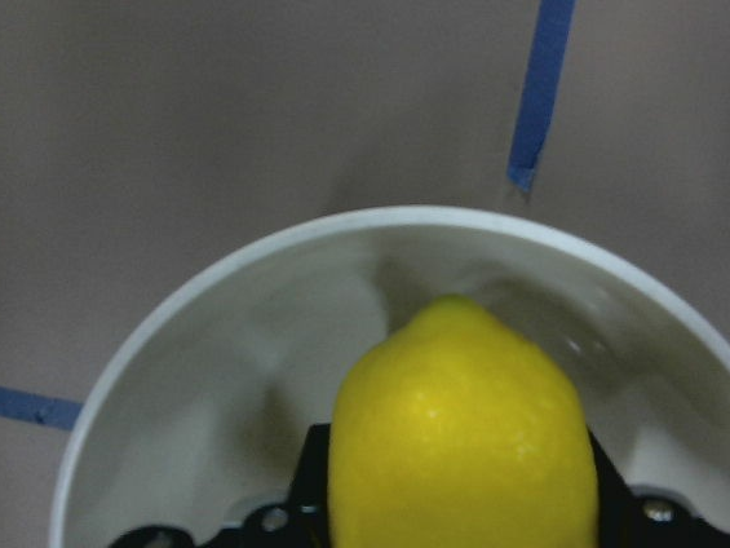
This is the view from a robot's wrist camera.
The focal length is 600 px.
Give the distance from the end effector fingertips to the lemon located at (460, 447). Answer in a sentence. That's about 3.6 centimetres.
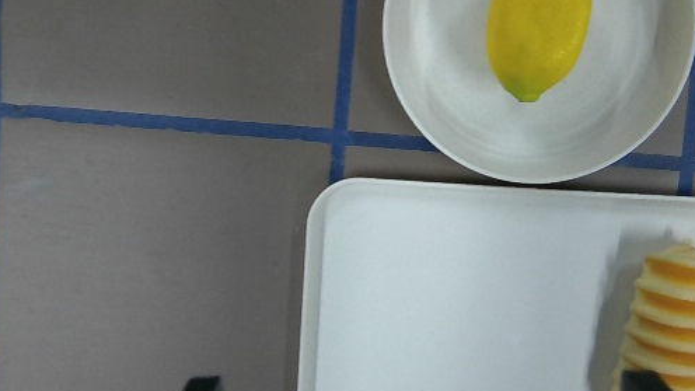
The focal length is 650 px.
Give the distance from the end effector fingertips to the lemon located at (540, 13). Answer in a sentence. That's about 27.1 centimetres.
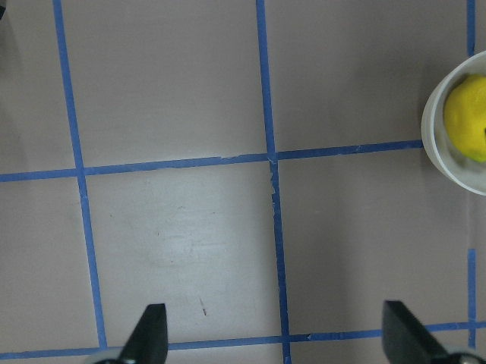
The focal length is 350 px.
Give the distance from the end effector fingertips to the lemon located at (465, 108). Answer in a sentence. That's about 34.5 centimetres.
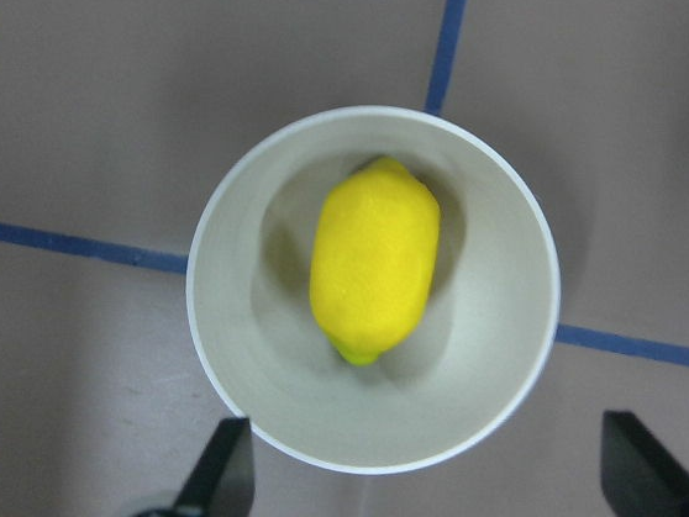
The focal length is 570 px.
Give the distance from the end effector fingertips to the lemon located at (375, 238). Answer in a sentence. That's about 10.2 centimetres.
